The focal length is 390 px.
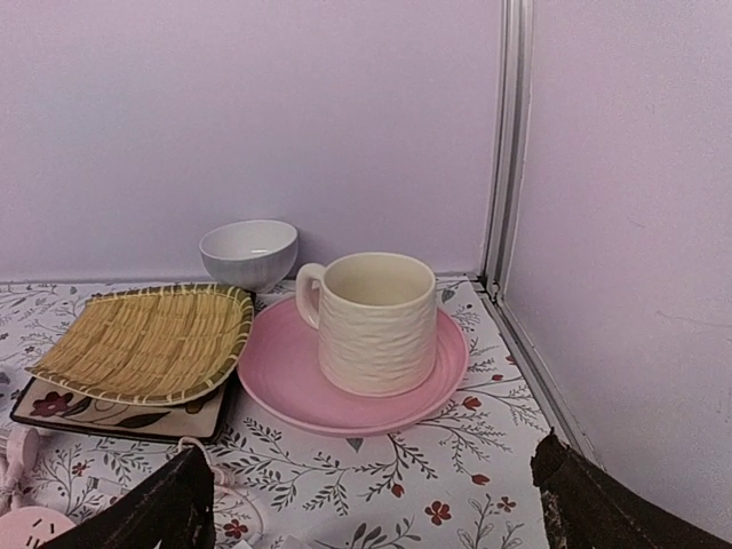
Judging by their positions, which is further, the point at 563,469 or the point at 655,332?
the point at 655,332

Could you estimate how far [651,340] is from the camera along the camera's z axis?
222mm

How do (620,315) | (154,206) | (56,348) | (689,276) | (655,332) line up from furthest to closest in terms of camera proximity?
(154,206), (56,348), (620,315), (655,332), (689,276)

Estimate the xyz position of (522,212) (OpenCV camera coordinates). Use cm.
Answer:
(18.6, -7.2, 44.4)

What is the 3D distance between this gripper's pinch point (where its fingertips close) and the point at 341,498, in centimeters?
16.0

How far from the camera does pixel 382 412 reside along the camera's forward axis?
0.281 metres

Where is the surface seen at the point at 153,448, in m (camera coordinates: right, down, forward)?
(-0.162, 0.134, 0.244)

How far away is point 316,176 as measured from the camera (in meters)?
0.465

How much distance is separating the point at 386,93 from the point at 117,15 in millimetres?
363

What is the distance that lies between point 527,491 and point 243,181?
0.441 m

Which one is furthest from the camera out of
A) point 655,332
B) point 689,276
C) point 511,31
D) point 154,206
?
point 154,206

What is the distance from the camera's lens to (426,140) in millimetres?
451

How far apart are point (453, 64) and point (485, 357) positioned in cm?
33.0

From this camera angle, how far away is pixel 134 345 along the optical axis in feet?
1.054

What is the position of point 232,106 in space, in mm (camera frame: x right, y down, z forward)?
(-161, -196, 418)

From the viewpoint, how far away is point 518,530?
19.3 centimetres

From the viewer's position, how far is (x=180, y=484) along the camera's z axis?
0.074 meters

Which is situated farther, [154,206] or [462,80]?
[154,206]

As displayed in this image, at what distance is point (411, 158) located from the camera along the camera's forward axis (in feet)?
1.510

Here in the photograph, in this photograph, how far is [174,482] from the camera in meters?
0.073

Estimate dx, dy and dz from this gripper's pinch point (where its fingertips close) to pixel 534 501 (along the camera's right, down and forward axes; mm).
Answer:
(108, 99, 117)

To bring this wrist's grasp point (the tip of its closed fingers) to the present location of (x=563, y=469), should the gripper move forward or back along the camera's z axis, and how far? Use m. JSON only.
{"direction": "back", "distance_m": 0.017}

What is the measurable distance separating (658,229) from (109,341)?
0.470 meters

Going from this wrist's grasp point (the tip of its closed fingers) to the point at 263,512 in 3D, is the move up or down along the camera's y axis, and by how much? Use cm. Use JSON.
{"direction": "down", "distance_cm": 10.0}

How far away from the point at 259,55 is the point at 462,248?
358mm

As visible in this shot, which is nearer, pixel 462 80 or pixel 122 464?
pixel 122 464

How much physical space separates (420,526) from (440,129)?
41.1cm
